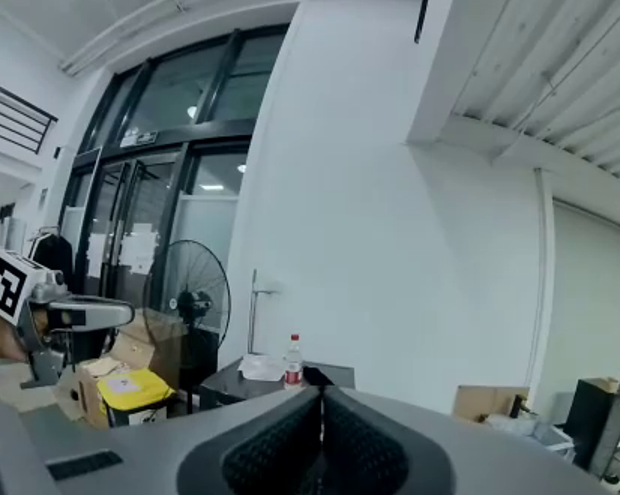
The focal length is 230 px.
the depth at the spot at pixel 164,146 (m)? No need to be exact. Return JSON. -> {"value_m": 2.2}
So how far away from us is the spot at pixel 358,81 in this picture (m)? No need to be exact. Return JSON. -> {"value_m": 1.7}
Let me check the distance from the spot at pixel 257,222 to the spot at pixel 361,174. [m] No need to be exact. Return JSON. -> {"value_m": 0.8}
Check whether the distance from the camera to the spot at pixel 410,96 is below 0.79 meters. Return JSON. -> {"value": false}
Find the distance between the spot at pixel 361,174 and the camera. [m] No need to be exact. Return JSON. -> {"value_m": 1.5}
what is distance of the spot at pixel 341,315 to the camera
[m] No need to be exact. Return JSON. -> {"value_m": 1.4}
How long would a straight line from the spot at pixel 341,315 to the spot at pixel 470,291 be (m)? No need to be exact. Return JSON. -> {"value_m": 0.9}
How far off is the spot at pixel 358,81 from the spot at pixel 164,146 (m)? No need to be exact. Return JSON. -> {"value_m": 2.1}
